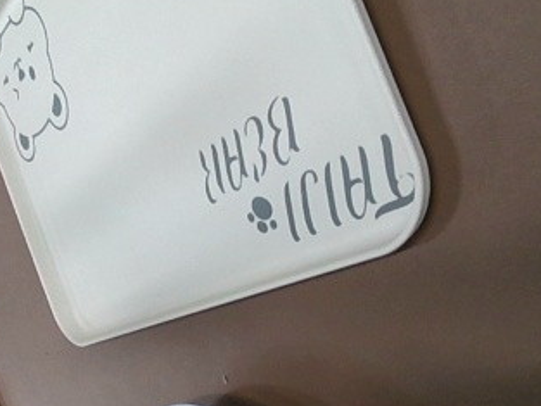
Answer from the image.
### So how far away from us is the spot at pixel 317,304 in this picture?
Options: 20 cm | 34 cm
34 cm

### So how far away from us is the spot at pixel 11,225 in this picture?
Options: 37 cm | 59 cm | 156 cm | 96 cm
59 cm

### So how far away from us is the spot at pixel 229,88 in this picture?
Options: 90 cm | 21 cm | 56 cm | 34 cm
34 cm

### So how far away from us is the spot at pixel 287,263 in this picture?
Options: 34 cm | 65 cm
34 cm

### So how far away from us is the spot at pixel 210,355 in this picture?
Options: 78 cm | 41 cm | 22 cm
41 cm

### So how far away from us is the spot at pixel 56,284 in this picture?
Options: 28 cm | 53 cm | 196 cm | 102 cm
53 cm

